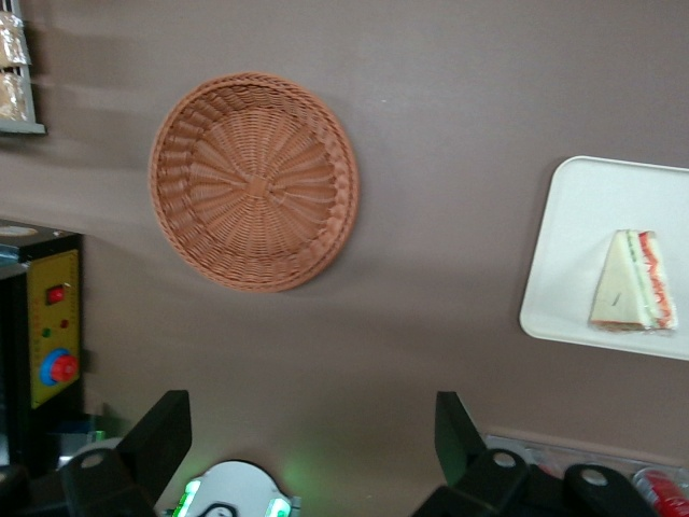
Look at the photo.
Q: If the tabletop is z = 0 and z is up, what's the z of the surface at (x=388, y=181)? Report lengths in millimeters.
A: 0
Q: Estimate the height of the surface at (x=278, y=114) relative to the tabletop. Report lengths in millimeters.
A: 15
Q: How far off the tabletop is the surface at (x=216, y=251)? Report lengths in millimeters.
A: 23
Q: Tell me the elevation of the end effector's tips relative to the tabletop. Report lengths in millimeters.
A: 469
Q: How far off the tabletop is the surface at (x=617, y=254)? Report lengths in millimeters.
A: 22
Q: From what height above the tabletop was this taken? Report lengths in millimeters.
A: 614
